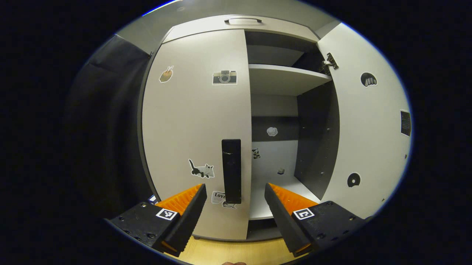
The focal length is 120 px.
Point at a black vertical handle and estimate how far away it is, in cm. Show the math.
Location: (231, 171)
Endpoints: (223, 171), (241, 171)
Size in pixels = 241 - 223 = 18 px
True size ~ 2.9 cm
Distance = focal length * true size / size in pixels = 120 * 2.9 / 18 = 19.3 cm
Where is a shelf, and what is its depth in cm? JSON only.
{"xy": [284, 75], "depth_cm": 26.8}
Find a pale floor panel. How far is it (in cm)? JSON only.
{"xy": [258, 208], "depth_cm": 31.5}
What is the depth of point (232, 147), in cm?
17.8
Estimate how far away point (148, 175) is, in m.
0.227
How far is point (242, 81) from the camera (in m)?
0.202
